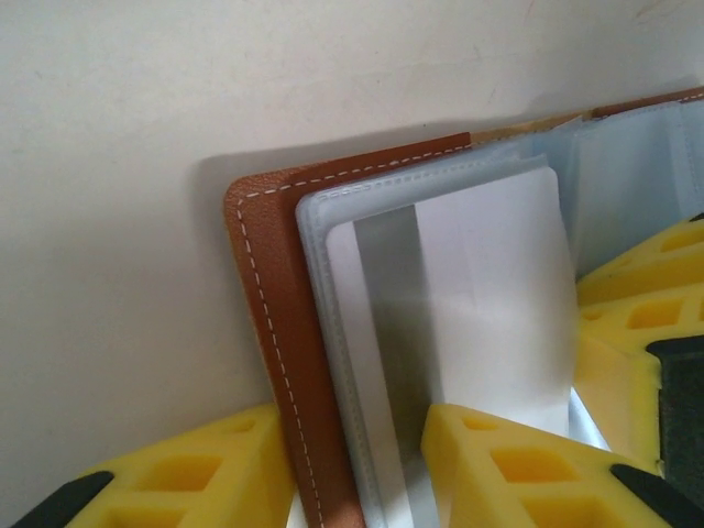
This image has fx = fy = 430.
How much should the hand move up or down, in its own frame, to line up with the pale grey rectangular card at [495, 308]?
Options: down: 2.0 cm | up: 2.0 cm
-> up: 2.0 cm
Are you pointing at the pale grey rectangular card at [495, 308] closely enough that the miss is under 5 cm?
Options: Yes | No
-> Yes
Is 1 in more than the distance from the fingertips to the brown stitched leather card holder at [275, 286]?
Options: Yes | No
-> No
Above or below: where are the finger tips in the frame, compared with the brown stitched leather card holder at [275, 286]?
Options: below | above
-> below
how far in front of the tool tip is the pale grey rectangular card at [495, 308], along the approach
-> 1.5 cm.
